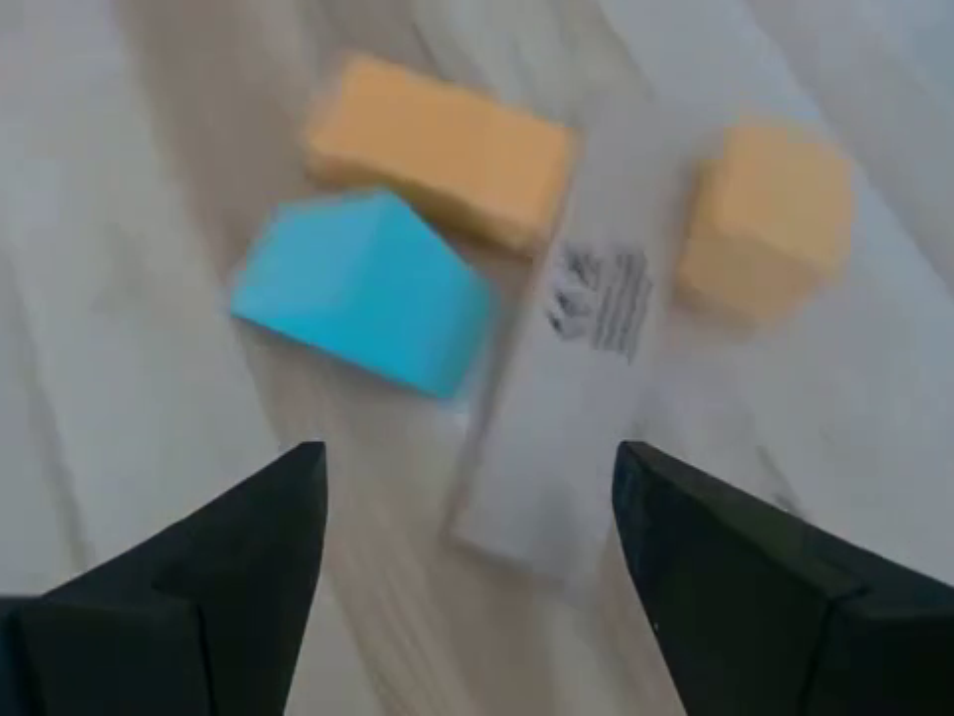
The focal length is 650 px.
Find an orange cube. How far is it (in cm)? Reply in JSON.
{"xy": [766, 219], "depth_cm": 13.3}
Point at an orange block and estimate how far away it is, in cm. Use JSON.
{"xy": [442, 148], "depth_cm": 15.3}
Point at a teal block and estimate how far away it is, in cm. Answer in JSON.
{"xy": [364, 295], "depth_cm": 12.8}
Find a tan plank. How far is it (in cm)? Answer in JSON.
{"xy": [577, 358], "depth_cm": 15.3}
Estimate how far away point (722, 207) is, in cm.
13.4
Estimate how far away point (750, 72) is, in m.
0.185
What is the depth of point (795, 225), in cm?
13.3
